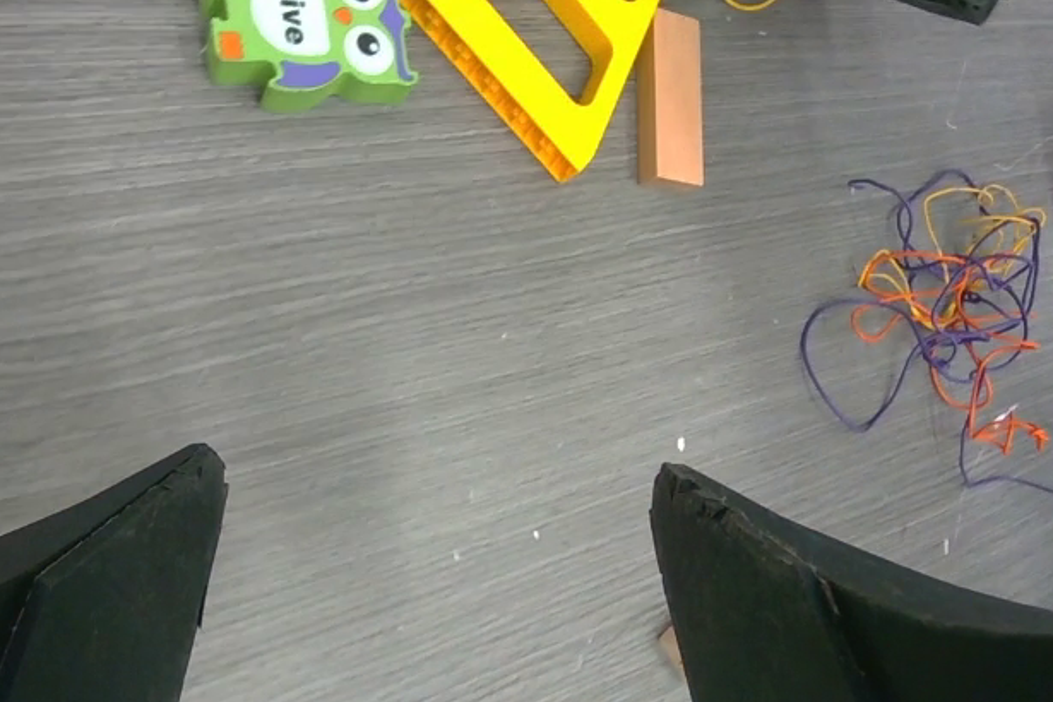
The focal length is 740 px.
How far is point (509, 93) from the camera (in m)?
0.285
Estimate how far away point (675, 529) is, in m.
0.134
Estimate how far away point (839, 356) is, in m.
0.365
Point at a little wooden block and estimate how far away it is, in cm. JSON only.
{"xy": [672, 95], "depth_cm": 31.5}
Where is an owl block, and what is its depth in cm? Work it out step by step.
Location: (303, 31)
Opposite edges: (206, 43), (404, 43)
Span in pixels = 404 - 206 = 198 px
Physical span ~ 6.7 cm
Distance from the camera = focal length * physical span / span in pixels = 740 * 6.7 / 198 = 25.0 cm
